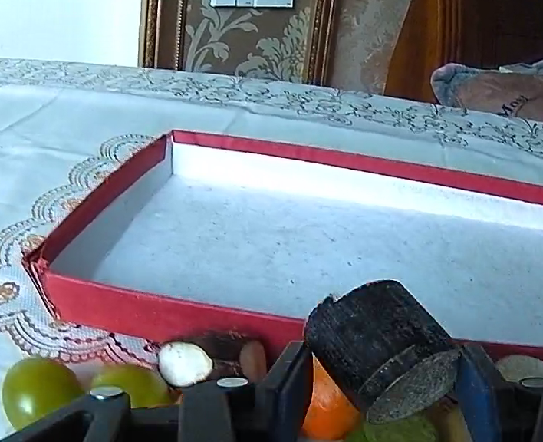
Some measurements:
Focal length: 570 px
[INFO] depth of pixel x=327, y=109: 61.6 cm
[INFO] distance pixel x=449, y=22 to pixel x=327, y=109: 75.1 cm
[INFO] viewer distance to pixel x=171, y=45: 95.5 cm
